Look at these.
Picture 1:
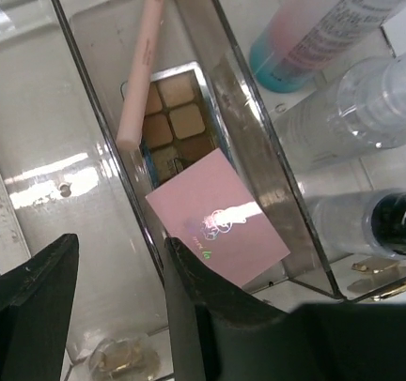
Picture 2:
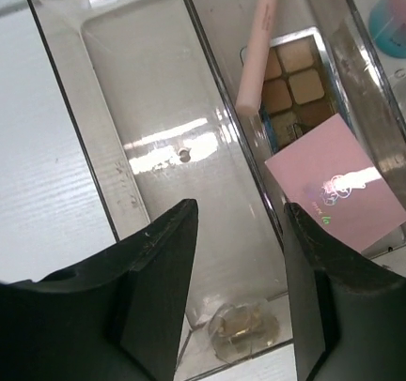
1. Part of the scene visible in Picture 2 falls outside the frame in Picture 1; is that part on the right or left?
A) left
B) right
A
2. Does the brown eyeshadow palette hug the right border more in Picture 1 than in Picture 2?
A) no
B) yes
A
